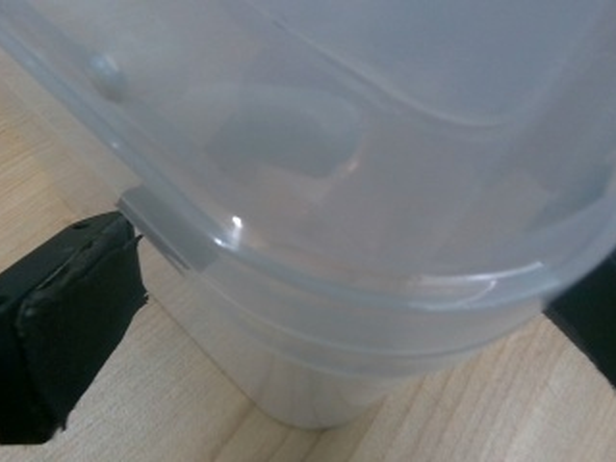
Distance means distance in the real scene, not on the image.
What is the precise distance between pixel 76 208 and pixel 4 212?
0.092ft

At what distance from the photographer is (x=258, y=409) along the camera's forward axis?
13.5 cm

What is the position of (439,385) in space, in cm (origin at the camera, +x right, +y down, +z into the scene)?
(4.6, 5.4, 14.5)

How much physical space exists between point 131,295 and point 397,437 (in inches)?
3.88

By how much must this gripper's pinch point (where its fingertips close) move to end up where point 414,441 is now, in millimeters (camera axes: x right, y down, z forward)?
(24, 62, 22)

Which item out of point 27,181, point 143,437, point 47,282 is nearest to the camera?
point 47,282

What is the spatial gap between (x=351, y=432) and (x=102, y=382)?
83mm

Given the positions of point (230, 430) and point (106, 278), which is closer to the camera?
point (106, 278)

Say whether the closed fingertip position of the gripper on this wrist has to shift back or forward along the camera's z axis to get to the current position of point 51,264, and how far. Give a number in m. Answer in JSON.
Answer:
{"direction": "back", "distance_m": 0.047}

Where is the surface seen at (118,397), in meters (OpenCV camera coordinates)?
(-0.061, 0.054, 0.134)

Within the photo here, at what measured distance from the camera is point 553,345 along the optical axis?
15.8cm

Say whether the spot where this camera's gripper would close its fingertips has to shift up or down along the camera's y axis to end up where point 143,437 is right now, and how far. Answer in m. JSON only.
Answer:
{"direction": "down", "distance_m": 0.058}

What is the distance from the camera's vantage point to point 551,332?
16.2 cm

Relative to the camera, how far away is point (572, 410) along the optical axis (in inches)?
5.70

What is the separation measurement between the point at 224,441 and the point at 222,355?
0.026 meters

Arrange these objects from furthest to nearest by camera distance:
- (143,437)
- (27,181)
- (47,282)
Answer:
(27,181)
(143,437)
(47,282)

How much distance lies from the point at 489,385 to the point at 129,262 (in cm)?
12.8

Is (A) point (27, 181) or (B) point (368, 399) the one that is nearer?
(B) point (368, 399)

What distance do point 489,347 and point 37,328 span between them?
147mm

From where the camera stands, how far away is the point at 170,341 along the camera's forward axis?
14.5 centimetres

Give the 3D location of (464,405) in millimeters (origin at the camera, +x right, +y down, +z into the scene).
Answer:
(54, 60, 142)

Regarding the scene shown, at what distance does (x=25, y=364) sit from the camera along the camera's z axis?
0.058 meters

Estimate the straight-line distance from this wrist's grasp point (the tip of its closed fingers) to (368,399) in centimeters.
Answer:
5.8

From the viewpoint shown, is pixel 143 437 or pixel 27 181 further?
pixel 27 181

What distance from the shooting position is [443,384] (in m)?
0.146

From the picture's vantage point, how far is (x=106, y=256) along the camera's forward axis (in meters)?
0.075

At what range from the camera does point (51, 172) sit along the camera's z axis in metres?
0.183
